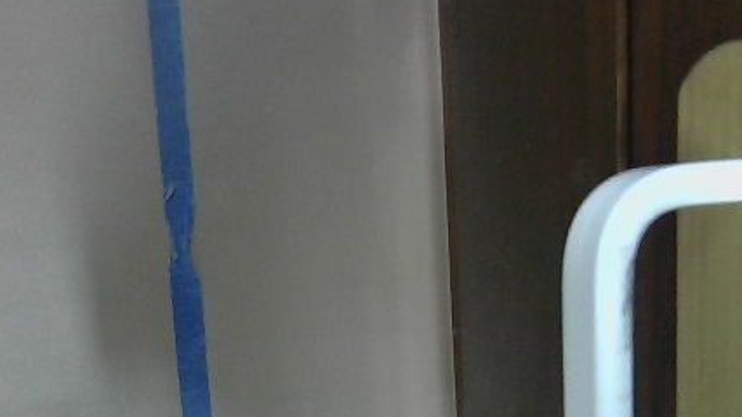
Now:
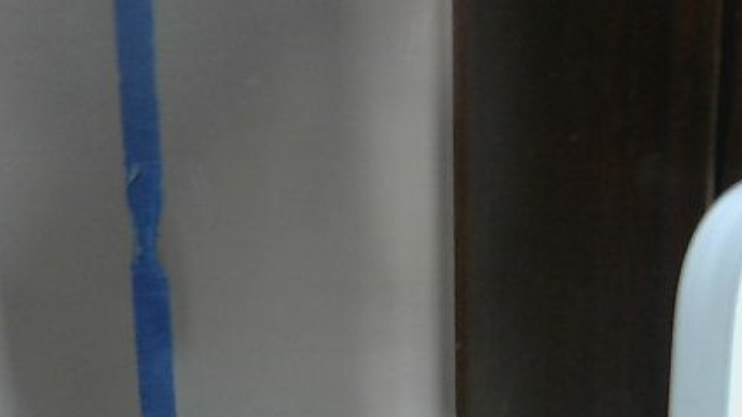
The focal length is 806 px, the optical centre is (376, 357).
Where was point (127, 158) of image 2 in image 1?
[164, 178]
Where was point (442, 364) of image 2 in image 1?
[441, 349]
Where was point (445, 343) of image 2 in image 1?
[444, 330]
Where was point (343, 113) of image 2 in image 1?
[346, 134]
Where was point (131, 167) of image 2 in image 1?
[167, 186]
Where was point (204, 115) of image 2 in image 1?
[227, 140]
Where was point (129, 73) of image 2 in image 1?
[164, 109]
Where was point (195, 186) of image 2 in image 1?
[221, 200]
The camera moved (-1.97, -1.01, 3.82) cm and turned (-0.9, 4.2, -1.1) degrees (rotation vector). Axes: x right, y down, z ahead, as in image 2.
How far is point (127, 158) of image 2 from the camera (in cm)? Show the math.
Same point in image 1: (164, 178)
Lens distortion: small
With the camera's turn undone = (164, 178) rotated by (0.9, -4.2, 1.1) degrees = (102, 156)
Parallax in x = 102 - 127 = -25 px
Pixels from centre = 102 - 376 = -274 px
Depth = (focal length × move right - pixels from centre × move ahead) / parallax = (806 × (-1.97) - (-274) × 3.82) / (-25) = (-1587.82 - (-1046.68)) / (-25) = -541.14 / (-25) = 21.6 cm
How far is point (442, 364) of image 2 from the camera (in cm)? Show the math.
Same point in image 1: (441, 349)
Lens distortion: small
With the camera's turn undone = (441, 349) rotated by (0.9, -4.2, 1.1) degrees = (382, 337)
Parallax in x = 382 - 442 = -60 px
Pixels from centre = 382 - 376 = 6 px
Depth = (focal length × move right - pixels from centre × move ahead) / parallax = (806 × (-1.97) - 6 × 3.82) / (-60) = (-1587.82 - 22.92) / (-60) = -1610.74 / (-60) = 26.8 cm
